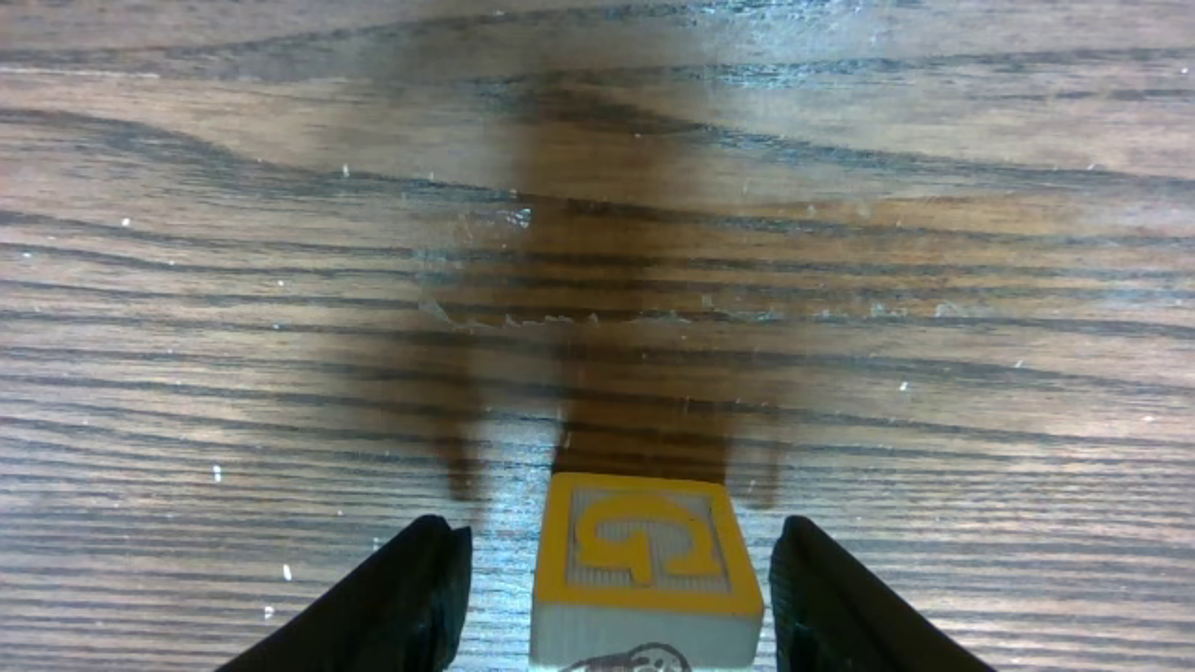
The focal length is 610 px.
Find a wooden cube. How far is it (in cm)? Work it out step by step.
Location: (648, 600)
Edge pixels: (536, 571), (754, 575)
Size in pixels = √((754 - 536)² + (575 - 571)²) = 218 px
Real size ≈ 3.0 cm
Depth = focal length · real size / size in pixels = 610 · 3.0 / 218 = 8.4 cm
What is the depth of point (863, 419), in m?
0.10
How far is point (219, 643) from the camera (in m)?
0.12
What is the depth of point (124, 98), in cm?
8.4
